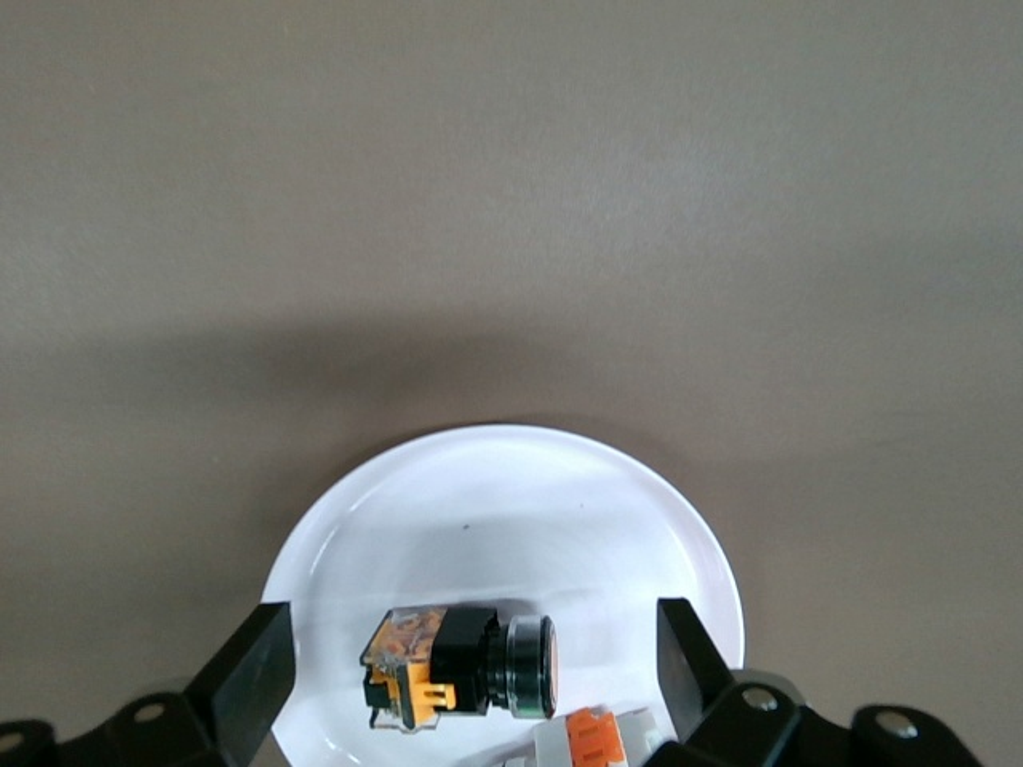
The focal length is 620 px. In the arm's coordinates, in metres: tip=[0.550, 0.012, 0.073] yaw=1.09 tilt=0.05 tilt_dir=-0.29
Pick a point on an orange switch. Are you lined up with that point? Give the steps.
Orange switch: at (464, 670)
Going straight down, the gripper lands at: (483, 510)
Offset right in the image ≈ -0.007 m
Offset up in the image ≈ -0.045 m
Image right, in the arm's axes = (cos(yaw), sin(yaw)) = (cos(1.09), sin(1.09)) = (0.462, 0.887)
Image up, in the arm's axes = (-sin(yaw), cos(yaw)) = (-0.887, 0.462)
Move = offset right × image right + offset up × image up = -0.007 × (0.462, 0.887) + (-0.045) × (-0.887, 0.462) = (0.037, -0.027) m
Target = tip + move = (0.550, 0.012) + (0.037, -0.027) = (0.587, -0.015) m
Distance to move = √(0.037² + (-0.027)²) = 0.046 m
Lined up (within 0.02 m)? 0.046 ≥ 0.02, so no
